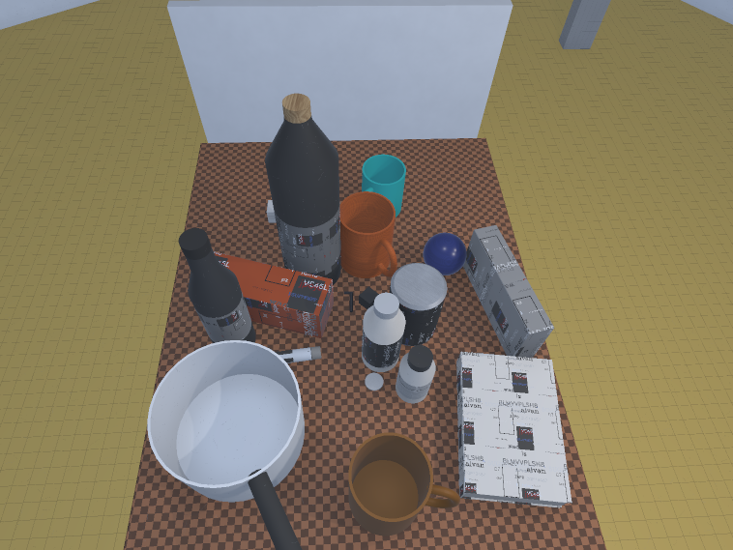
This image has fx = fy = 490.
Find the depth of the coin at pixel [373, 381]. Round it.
68 cm.

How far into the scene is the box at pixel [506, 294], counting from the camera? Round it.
66 cm.

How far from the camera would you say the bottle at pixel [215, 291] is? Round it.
57 cm.

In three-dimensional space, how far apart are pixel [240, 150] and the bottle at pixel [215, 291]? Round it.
45 cm.

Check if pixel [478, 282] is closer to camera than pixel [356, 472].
No.

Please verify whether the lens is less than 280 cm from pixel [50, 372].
Yes.

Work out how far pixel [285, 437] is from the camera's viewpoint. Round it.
63 cm.

